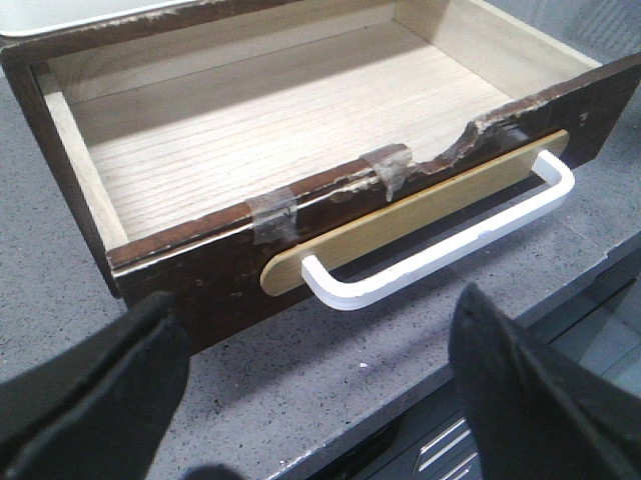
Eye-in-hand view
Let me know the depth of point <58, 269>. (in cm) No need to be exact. 41 cm
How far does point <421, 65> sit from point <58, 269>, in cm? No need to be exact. 35 cm
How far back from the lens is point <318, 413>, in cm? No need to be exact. 33 cm
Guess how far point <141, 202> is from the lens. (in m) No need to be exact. 0.30 m
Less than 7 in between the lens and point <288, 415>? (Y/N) N
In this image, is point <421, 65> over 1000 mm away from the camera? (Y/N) N
